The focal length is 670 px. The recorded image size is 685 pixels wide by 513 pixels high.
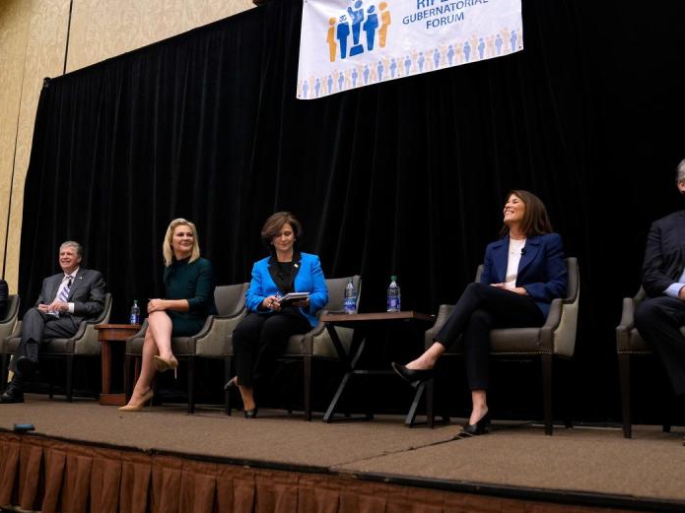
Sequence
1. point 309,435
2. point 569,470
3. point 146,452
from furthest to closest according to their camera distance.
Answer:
point 309,435, point 146,452, point 569,470

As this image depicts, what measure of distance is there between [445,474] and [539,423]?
184 cm

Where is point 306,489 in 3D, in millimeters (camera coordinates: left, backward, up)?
(93, -1697, -596)

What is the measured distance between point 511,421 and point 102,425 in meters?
1.96

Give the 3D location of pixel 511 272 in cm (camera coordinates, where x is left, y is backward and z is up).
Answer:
(-79, -313, -7)

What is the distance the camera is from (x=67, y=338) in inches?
181

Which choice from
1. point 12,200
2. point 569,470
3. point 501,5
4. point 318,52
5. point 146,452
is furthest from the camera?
point 12,200

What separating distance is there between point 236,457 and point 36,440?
38.8 inches

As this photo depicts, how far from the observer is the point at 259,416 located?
11.8ft

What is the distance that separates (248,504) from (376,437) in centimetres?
82

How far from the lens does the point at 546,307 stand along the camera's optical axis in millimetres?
2947

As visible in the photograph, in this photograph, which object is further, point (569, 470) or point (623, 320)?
point (623, 320)

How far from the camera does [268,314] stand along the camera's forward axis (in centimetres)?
358

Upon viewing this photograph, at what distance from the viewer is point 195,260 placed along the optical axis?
164 inches

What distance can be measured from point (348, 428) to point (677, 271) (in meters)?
1.49

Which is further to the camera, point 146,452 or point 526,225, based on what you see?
point 526,225

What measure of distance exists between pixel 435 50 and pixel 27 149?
14.7 feet

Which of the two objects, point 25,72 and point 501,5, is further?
point 25,72

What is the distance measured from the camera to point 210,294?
410 centimetres

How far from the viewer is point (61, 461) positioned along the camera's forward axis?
2290mm

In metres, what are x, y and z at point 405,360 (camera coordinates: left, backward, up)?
(-0.37, -3.89, -0.61)

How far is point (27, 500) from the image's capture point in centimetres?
232

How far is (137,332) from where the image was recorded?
4.46 metres
